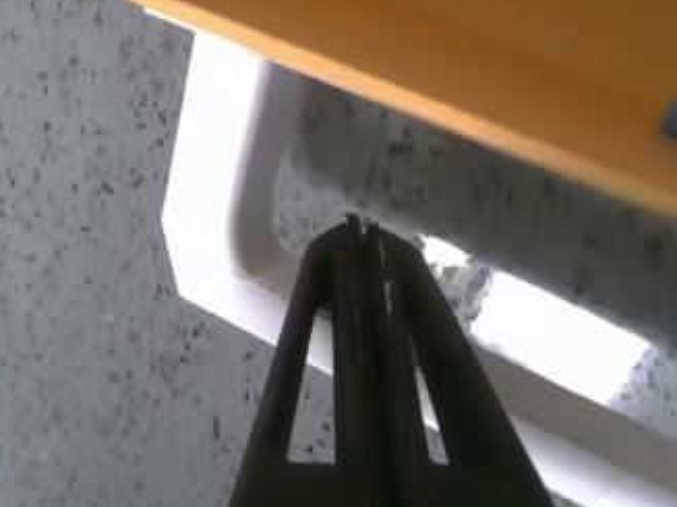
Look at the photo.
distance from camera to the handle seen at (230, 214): 0.17 metres
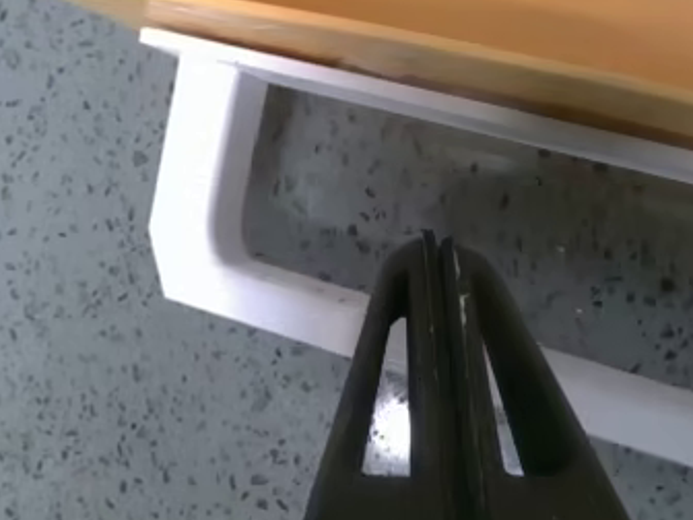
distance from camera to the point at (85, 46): 0.20 metres
